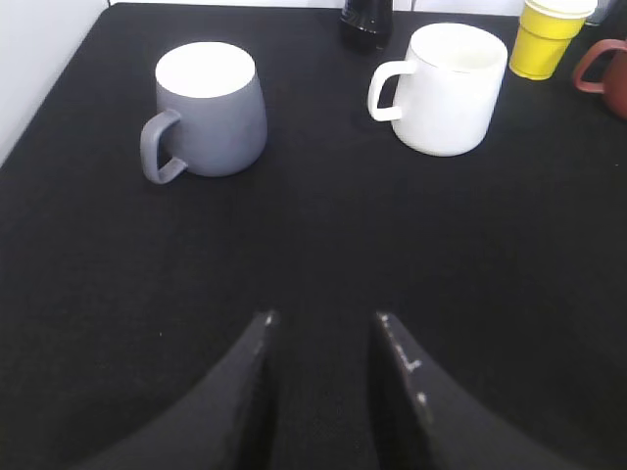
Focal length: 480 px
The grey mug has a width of 8.4 cm.
